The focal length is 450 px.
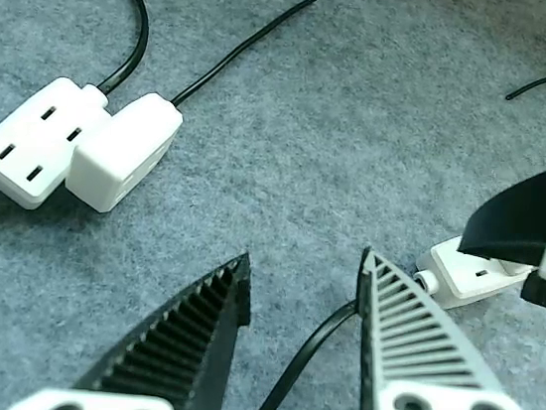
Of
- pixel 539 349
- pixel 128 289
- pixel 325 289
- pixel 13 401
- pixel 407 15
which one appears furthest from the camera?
pixel 407 15

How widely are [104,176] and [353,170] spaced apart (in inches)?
5.01

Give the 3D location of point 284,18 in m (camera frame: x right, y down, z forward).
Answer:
(0.007, -0.108, 0.260)

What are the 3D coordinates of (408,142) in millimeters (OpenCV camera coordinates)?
(77, -36, 256)

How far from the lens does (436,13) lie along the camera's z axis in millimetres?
309

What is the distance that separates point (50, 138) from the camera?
0.173 meters

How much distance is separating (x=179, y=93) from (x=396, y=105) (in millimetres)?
126

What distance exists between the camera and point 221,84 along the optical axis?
0.760 ft

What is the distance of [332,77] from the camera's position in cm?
25.7

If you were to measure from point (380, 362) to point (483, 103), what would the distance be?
24.8cm

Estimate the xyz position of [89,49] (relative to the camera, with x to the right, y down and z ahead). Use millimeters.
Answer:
(-88, -75, 217)

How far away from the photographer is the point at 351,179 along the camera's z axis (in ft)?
0.765

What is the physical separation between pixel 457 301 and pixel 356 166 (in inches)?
3.25

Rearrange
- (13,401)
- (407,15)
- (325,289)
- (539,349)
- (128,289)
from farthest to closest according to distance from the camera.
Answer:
(407,15) → (539,349) → (325,289) → (128,289) → (13,401)

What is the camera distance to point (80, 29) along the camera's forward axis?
0.220 m

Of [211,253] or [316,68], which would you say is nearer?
[211,253]

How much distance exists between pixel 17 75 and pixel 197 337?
165 mm

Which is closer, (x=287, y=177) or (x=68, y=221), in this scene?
(x=68, y=221)

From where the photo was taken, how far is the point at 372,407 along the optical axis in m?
0.079

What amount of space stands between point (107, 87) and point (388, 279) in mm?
153

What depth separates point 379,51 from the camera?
0.911 feet

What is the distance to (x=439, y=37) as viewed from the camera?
30.0cm

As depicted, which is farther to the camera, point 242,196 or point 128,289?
point 242,196
